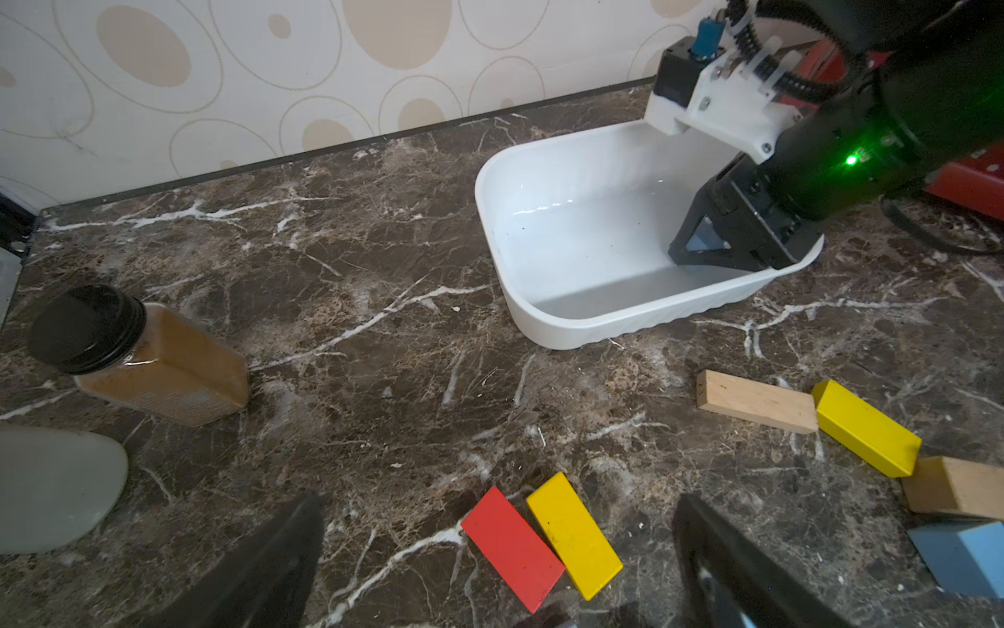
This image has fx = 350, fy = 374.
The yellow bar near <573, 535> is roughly 0.029 meters across.
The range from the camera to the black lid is 0.172 meters.
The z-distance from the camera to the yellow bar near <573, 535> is 0.212 meters.
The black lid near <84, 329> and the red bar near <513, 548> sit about 0.248 meters from each other.
